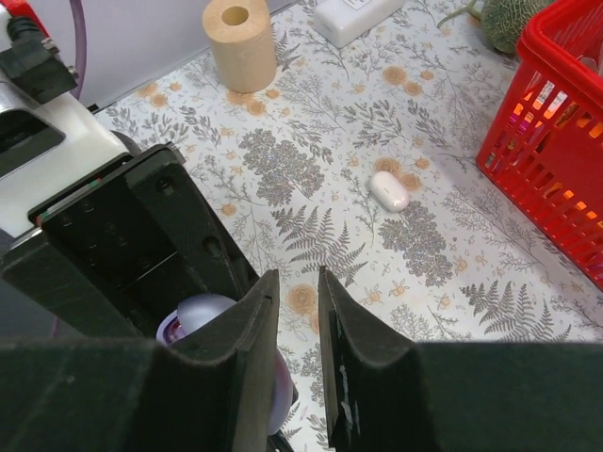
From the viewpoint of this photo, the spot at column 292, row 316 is 19.7in away.
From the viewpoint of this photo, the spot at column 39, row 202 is 6.0in away.
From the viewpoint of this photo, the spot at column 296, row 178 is 22.5in away.
